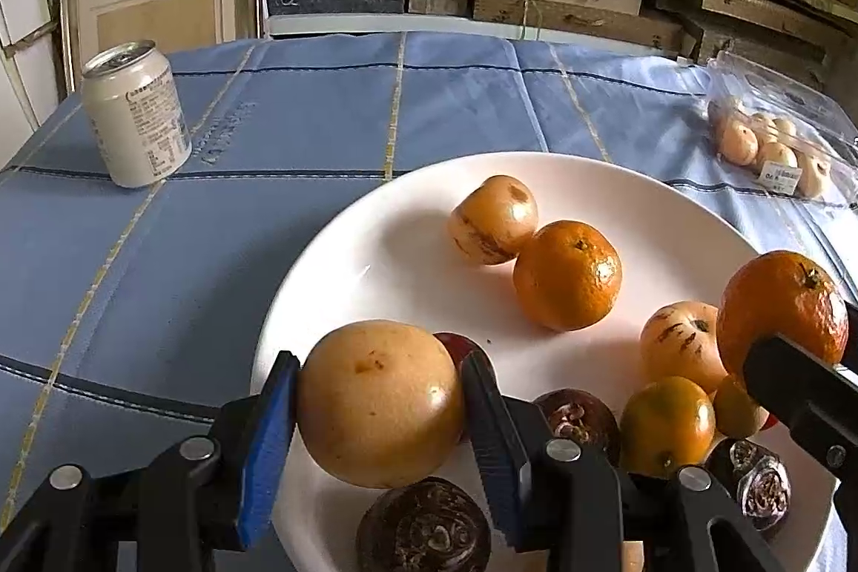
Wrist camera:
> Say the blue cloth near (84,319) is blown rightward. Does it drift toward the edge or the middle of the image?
the middle
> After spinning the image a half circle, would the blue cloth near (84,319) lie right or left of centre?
right
